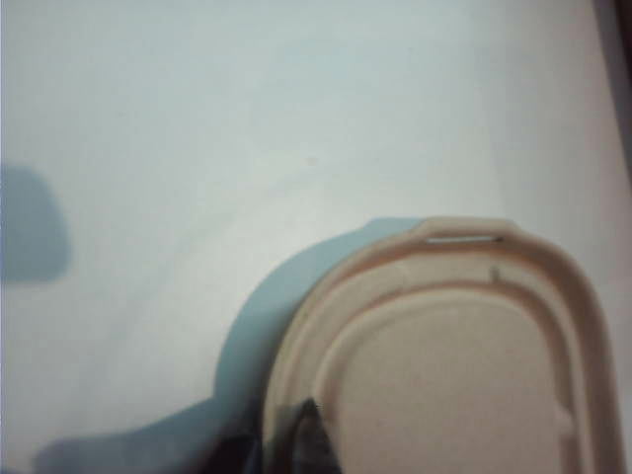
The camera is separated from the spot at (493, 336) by 0.135 meters.
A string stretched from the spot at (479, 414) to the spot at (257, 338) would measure 0.070 meters.
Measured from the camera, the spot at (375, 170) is 0.129 meters away.
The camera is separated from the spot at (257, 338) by 0.112 meters.
